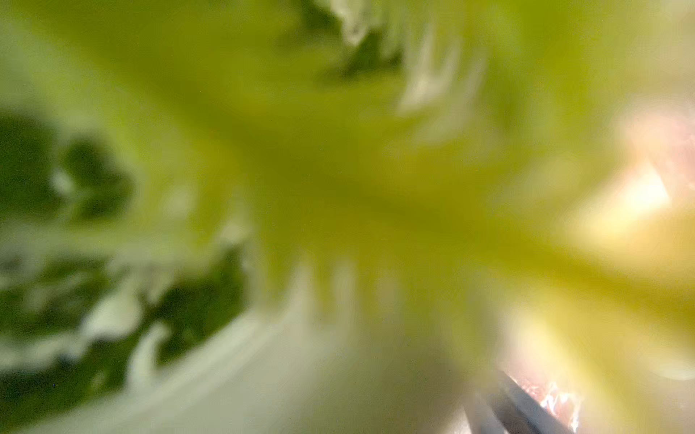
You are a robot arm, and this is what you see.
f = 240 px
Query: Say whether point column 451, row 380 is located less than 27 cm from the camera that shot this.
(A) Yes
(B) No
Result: A
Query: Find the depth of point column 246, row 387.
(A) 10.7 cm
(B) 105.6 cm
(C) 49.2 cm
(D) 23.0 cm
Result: A
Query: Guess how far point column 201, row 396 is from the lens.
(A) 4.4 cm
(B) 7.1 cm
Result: B
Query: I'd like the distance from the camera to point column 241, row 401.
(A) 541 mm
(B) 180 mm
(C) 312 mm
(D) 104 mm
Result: D
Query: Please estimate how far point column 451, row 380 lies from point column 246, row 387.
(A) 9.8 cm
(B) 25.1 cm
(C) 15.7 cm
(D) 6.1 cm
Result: A
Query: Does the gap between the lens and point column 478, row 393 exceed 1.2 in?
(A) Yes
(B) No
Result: A
